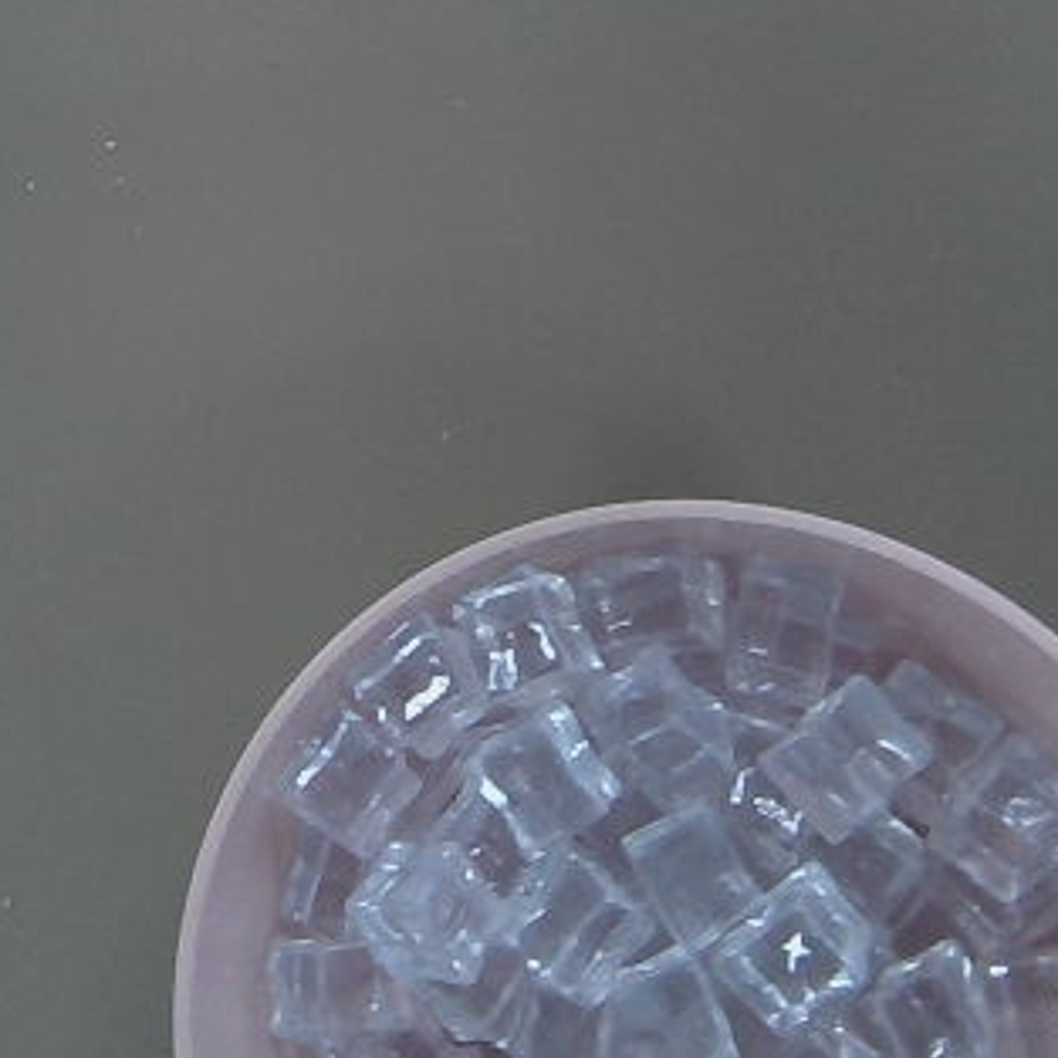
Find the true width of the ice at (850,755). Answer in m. 0.03 m
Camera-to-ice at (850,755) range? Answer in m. 0.32 m
